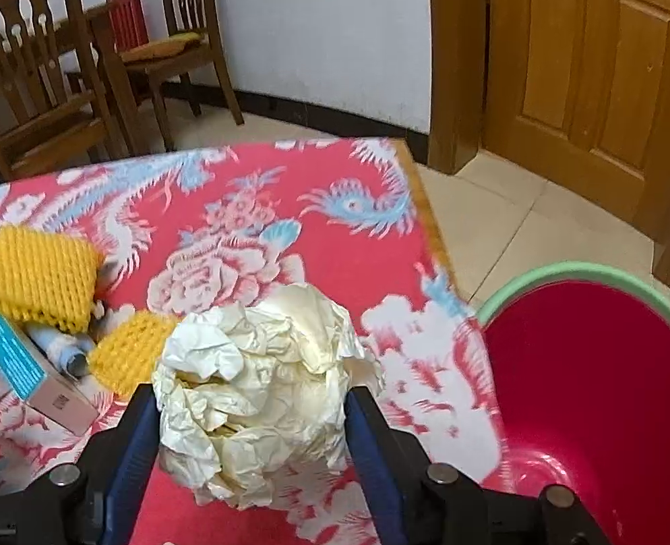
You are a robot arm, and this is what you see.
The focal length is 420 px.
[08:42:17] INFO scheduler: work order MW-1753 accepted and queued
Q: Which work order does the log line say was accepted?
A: The log line says work order MW-1753 was accepted.
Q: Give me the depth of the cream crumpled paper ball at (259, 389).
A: Somewhere near 10.0 centimetres.
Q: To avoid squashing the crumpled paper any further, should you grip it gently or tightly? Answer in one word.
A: Gently
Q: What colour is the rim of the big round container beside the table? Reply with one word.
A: Green
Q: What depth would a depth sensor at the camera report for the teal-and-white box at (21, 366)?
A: Roughly 16.1 centimetres.
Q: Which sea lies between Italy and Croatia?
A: The Adriatic Sea lies between Italy and Croatia.
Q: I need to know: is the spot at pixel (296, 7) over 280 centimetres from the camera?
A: no
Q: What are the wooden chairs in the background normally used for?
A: They are normally used for sitting on.
